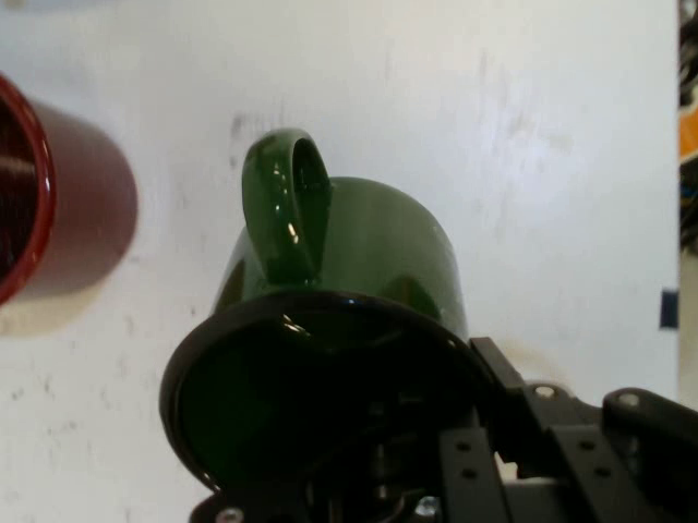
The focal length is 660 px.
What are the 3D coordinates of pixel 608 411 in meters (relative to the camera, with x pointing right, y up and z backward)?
(0.053, -0.031, -0.137)

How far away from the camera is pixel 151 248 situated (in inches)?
11.91

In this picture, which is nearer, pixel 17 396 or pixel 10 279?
pixel 10 279

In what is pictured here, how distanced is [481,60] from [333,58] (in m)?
0.06

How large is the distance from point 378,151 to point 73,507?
0.22m

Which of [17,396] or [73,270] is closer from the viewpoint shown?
[73,270]

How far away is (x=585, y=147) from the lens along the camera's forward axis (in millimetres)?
283

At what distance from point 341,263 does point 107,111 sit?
0.20m

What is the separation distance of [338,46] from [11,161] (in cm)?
15.4

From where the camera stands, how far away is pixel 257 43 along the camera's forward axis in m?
0.29

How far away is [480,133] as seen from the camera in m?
0.29

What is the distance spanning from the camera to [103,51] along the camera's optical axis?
0.30 metres

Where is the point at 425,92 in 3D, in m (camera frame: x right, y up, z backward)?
(0.033, 0.074, -0.288)

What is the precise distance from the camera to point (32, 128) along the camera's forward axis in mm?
221

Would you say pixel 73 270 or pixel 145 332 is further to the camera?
pixel 145 332

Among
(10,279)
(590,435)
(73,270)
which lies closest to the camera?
(590,435)

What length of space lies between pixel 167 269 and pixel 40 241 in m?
0.09

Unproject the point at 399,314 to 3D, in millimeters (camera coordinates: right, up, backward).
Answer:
(11, -12, -142)

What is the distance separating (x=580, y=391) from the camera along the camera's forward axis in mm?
286

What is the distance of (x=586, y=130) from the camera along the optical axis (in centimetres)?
28.2

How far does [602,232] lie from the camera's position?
11.15 inches

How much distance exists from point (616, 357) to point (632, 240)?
51 mm

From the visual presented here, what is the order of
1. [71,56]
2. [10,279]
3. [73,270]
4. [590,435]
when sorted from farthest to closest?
[71,56] → [73,270] → [10,279] → [590,435]
